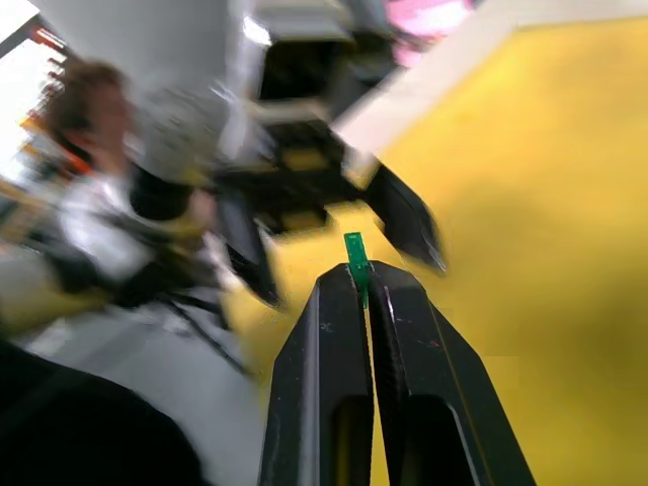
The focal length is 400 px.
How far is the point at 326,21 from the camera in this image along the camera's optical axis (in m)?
0.17

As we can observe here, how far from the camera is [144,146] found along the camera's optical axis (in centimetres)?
26.4

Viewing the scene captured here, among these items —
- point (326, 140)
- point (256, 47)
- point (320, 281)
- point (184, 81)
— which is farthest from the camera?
point (184, 81)

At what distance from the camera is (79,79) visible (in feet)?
2.82

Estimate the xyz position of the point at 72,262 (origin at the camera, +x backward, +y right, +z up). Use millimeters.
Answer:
(-302, -189, -16)

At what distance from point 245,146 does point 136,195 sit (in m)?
0.14

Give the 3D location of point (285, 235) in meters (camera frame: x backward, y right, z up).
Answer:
(-0.220, -0.020, 0.003)

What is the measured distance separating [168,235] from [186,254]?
0.02 meters

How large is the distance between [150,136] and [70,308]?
15.1 centimetres

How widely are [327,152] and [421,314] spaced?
0.490 feet

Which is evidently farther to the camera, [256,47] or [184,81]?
[184,81]

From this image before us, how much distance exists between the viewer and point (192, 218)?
32.7cm

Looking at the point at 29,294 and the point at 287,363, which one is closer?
the point at 287,363

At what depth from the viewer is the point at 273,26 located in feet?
0.53

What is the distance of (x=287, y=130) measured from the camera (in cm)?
19.9

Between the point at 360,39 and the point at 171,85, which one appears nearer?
the point at 360,39

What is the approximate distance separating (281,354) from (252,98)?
15.5 cm

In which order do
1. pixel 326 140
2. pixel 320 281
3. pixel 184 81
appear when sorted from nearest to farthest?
1. pixel 320 281
2. pixel 326 140
3. pixel 184 81

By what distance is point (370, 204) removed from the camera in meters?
0.21

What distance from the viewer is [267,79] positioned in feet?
0.59

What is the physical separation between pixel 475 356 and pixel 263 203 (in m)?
0.16

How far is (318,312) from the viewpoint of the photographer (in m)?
0.07

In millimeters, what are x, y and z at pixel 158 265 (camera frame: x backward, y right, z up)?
(-320, -131, -20)
